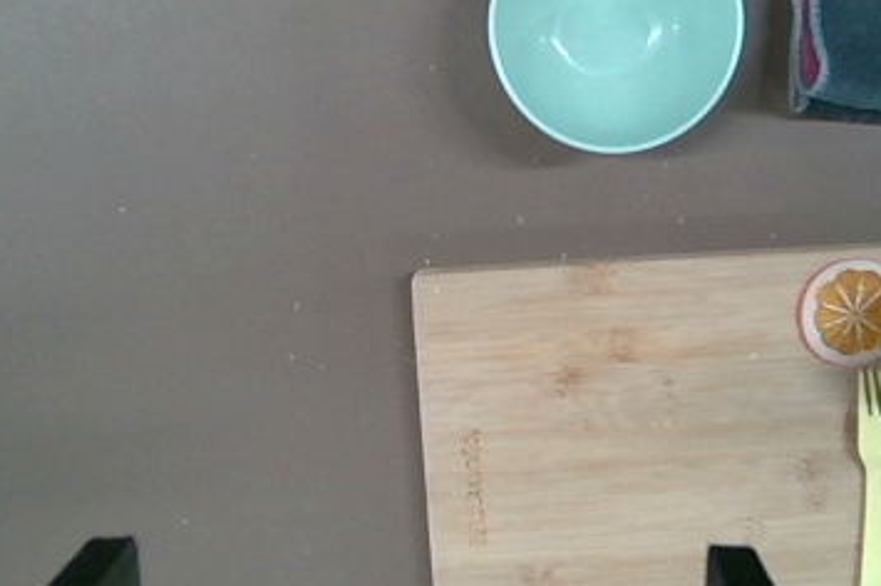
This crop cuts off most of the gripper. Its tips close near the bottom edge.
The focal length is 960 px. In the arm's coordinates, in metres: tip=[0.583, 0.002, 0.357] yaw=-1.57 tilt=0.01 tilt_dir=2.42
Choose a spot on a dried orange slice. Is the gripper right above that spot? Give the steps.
Dried orange slice: pixel (849, 301)
Where the gripper would land: (473, 246)
Offset right in the picture ~ 0.198 m
Offset up in the picture ~ -0.029 m
Picture right, in the arm's axes = (cos(yaw), sin(yaw)) = (cos(-1.57), sin(-1.57)) = (0.001, -1.000)
Picture up, in the arm's axes = (-sin(yaw), cos(yaw)) = (1.000, 0.001)
Move = offset right * picture right + offset up * picture up = 0.198 * (0.001, -1.000) + (-0.029) * (1.000, 0.001) = (-0.029, -0.198) m
New position = tip + move = (0.583, 0.002) + (-0.029, -0.198) = (0.554, -0.196) m
Length of the move = sqrt((-0.029)**2 + (-0.198)**2) = 0.200 m
Lined up (within 0.02 m)? 0.200 >= 0.02, so no
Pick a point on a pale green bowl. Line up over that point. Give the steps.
Pale green bowl: pixel (619, 1)
Where the gripper would land: (473, 246)
Offset right in the picture ~ 0.076 m
Offset up in the picture ~ 0.127 m
Picture right, in the arm's axes = (cos(yaw), sin(yaw)) = (cos(-1.57), sin(-1.57)) = (0.001, -1.000)
Picture up, in the arm's axes = (-sin(yaw), cos(yaw)) = (1.000, 0.001)
Move = offset right * picture right + offset up * picture up = 0.076 * (0.001, -1.000) + 0.127 * (1.000, 0.001) = (0.127, -0.076) m
New position = tip + move = (0.583, 0.002) + (0.127, -0.076) = (0.710, -0.074) m
Length of the move = sqrt(0.127**2 + (-0.076)**2) = 0.148 m
Lined up before moving (within 0.02 m)? 0.148 >= 0.02, so no
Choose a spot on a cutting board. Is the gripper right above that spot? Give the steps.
Cutting board: pixel (629, 413)
Where the gripper would land: (473, 246)
Offset right in the picture ~ 0.083 m
Offset up in the picture ~ -0.090 m
Picture right, in the arm's axes = (cos(yaw), sin(yaw)) = (cos(-1.57), sin(-1.57)) = (0.001, -1.000)
Picture up, in the arm's axes = (-sin(yaw), cos(yaw)) = (1.000, 0.001)
Move = offset right * picture right + offset up * picture up = 0.083 * (0.001, -1.000) + (-0.090) * (1.000, 0.001) = (-0.090, -0.083) m
New position = tip + move = (0.583, 0.002) + (-0.090, -0.083) = (0.493, -0.081) m
Length of the move = sqrt((-0.090)**2 + (-0.083)**2) = 0.122 m
Lined up (within 0.02 m)? 0.122 >= 0.02, so no
